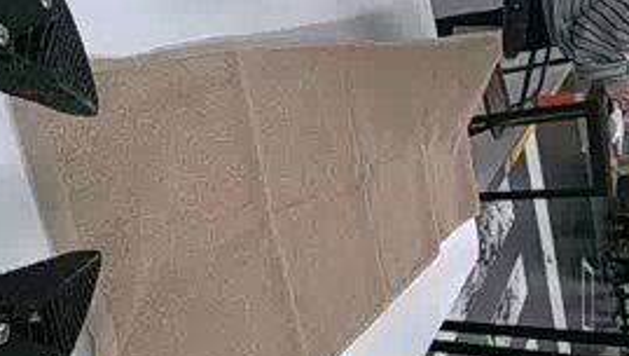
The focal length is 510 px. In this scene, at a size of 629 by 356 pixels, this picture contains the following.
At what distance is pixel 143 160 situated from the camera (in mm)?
353

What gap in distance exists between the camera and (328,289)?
0.533m

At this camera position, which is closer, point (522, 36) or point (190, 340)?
point (190, 340)

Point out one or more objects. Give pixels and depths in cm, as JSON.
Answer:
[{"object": "towel", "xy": [267, 193], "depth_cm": 46.2}]

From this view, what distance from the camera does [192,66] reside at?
399mm

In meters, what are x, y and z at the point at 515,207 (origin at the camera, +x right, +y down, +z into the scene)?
(1.738, 0.256, 4.542)

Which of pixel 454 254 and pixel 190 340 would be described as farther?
pixel 454 254

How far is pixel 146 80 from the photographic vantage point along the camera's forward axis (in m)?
0.360

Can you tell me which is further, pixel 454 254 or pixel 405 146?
pixel 454 254

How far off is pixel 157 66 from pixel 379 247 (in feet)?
1.212

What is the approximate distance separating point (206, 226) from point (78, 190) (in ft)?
0.370

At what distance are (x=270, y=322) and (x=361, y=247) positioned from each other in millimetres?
179

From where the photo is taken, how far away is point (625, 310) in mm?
7886

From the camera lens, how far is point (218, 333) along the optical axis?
398 millimetres

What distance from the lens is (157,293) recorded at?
35.3 cm

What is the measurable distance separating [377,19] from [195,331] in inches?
19.03

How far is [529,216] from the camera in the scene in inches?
194.77

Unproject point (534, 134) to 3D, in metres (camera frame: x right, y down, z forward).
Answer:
(2.251, -0.445, 5.394)
